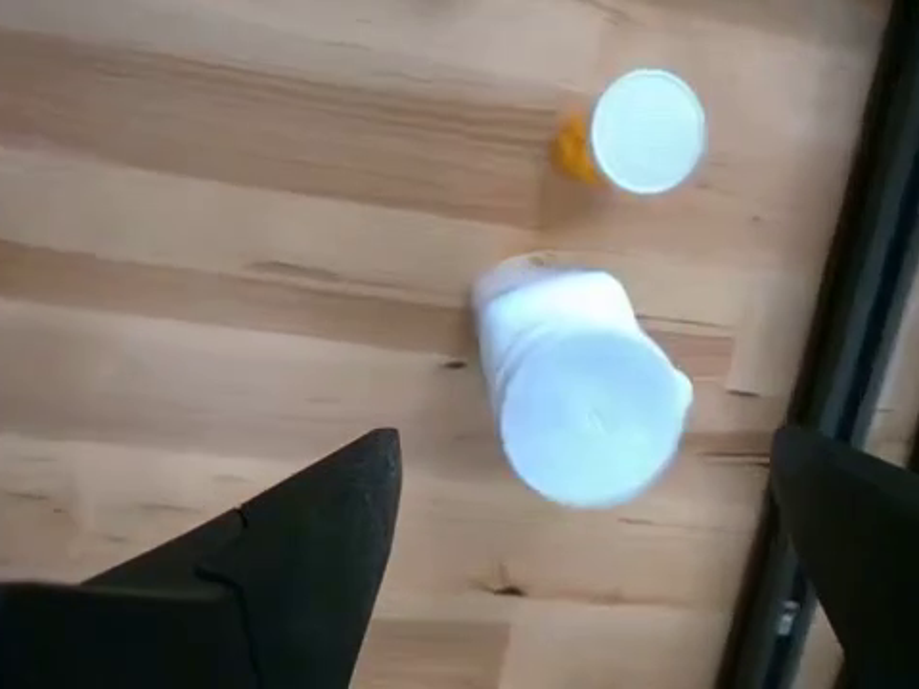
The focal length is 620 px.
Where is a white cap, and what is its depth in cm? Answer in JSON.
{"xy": [636, 134], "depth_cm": 13.7}
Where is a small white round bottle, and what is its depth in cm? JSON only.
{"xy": [581, 391], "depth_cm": 12.4}
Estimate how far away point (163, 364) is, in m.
0.193
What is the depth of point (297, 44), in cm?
17.7
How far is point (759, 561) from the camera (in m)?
0.243
